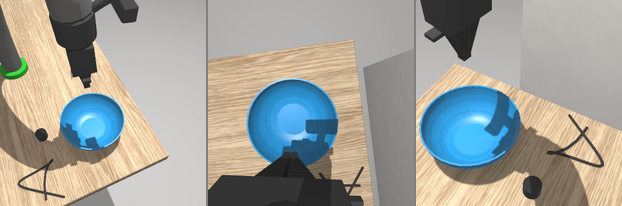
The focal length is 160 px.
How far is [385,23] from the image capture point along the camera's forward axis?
118.4 centimetres

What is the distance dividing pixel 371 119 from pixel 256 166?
3.267 feet

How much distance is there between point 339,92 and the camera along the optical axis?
36.3 centimetres

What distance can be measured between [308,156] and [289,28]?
102.6 cm

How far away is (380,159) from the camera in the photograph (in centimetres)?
114.2

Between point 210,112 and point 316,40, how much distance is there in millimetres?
963

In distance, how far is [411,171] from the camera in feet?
2.689

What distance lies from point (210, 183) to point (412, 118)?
79.7 cm

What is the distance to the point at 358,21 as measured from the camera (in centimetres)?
116.7

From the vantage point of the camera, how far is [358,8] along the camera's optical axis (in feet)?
3.811

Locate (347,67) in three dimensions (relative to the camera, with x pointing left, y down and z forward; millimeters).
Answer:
(-80, -78, 361)

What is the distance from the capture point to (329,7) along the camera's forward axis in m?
1.144

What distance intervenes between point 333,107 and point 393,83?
2.205 feet

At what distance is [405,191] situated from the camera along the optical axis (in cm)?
90.1

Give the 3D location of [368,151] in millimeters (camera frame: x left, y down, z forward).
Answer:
(-427, 362, 1236)

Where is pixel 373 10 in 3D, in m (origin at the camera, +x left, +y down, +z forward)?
(-0.437, -0.647, 1.171)

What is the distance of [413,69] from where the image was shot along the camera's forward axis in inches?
27.64
